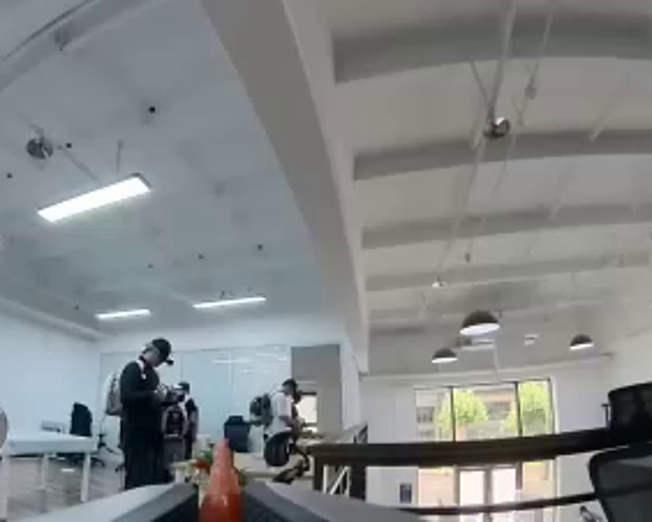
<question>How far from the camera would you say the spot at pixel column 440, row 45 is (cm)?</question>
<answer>260.9 centimeters</answer>
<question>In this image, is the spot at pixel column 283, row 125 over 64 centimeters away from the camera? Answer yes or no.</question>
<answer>yes</answer>
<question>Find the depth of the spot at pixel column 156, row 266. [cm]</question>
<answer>552.2 centimeters</answer>
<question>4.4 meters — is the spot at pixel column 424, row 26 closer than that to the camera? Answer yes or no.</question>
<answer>yes</answer>
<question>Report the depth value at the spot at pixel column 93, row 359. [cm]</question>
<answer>569.9 centimeters</answer>
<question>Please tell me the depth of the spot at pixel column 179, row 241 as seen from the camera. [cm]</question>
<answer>487.4 centimeters</answer>
